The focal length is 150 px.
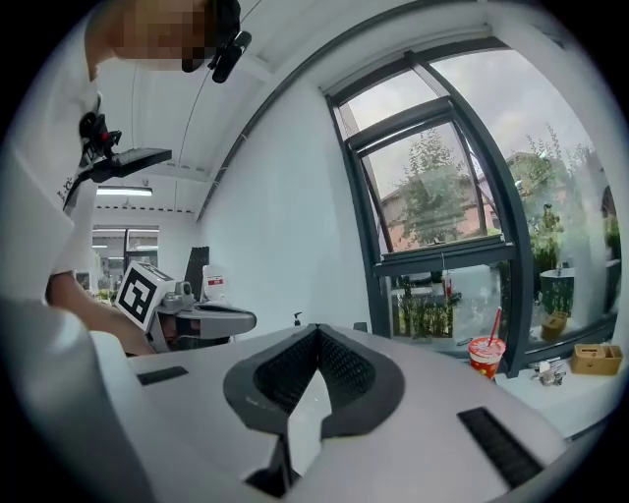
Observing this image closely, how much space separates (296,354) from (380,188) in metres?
0.98

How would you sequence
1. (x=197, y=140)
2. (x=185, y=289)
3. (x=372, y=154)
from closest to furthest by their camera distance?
(x=185, y=289), (x=372, y=154), (x=197, y=140)

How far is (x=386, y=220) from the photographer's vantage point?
838 mm

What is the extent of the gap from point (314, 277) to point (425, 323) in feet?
3.23

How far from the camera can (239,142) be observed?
144.6 cm

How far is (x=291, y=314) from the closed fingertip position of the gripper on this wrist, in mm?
815

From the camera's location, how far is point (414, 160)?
702 millimetres

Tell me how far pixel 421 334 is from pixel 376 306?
0.63 m

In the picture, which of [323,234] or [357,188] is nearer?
[323,234]

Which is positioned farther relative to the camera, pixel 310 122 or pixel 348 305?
pixel 310 122

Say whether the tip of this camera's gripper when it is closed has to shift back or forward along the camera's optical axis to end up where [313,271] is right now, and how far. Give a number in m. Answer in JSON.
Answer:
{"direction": "forward", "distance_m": 0.618}

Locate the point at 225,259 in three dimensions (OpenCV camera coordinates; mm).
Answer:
(-1096, 90, 1583)

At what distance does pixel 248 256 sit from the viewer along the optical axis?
3.863 feet

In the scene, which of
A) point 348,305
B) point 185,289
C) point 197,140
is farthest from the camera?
point 197,140

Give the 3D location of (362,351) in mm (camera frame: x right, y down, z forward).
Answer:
(23, 53, 69)

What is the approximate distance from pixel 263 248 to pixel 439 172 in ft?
3.92

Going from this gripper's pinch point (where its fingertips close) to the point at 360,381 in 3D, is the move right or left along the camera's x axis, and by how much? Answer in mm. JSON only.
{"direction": "right", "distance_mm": 29}

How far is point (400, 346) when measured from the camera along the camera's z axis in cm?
7.0

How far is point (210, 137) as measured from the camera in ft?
4.26

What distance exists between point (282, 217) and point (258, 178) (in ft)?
1.69

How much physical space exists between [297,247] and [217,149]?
1.97m

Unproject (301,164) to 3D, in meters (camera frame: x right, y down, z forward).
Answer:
(-0.099, -0.504, 0.777)

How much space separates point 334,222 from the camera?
0.65 meters

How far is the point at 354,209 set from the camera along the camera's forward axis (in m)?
0.81

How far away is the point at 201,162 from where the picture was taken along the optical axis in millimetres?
1648

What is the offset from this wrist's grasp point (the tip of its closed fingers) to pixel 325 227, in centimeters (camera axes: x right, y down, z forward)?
(4.1, -16.7, 56.8)

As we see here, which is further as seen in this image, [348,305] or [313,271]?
[313,271]
